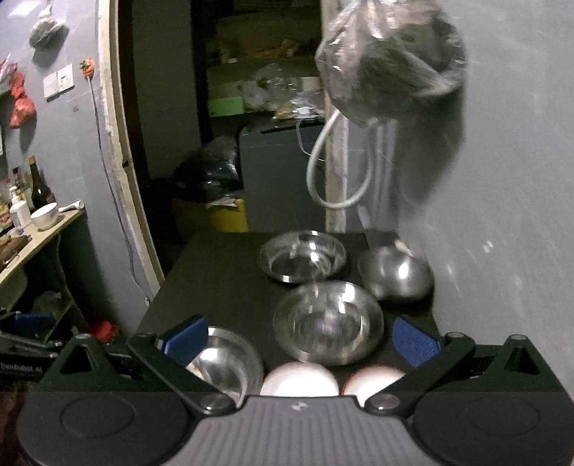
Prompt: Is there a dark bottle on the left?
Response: Yes, on the wooden counter.

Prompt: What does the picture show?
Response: A black gripper with blue and pinkish-white parts reaches toward several shiny metal bowls on a dark surface, with grey walls, a plastic bag and a cluttered wooden counter around it.

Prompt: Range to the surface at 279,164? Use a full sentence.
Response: The camera's distance to the surface at 279,164 comes out to 123.8 cm.

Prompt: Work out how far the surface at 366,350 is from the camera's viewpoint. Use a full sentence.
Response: The z-distance from the camera to the surface at 366,350 is 35.3 cm.

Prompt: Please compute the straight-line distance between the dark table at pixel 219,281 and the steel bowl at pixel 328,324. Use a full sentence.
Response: The estimated distance from the steel bowl at pixel 328,324 to the dark table at pixel 219,281 is 22.3 cm.

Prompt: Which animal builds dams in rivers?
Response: The beaver.

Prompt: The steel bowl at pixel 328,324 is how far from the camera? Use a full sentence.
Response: Along the camera's viewing axis, the steel bowl at pixel 328,324 is 41.8 cm out.

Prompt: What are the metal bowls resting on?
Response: They are on a dark, flat surface.

